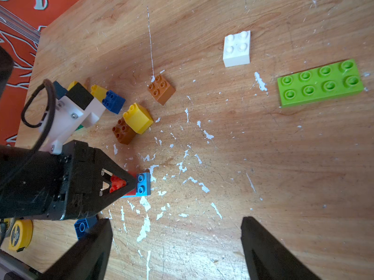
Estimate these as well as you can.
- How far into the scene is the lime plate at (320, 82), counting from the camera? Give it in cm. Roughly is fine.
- Roughly 17 cm from the viewpoint.
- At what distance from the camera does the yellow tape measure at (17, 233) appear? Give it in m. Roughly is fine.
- That's 0.34 m.
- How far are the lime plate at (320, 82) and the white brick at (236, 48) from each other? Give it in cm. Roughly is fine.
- 10 cm
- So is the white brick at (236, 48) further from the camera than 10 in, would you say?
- no
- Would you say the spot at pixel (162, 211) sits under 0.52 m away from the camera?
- yes
